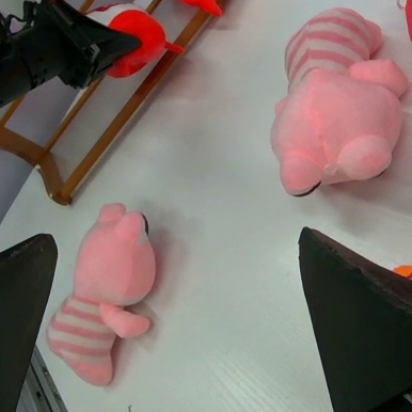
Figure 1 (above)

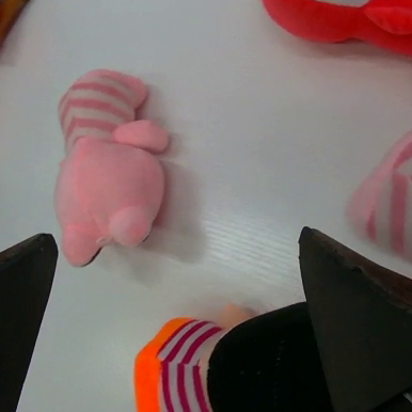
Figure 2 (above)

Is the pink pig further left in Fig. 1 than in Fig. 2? No
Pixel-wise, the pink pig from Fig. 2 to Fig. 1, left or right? Right
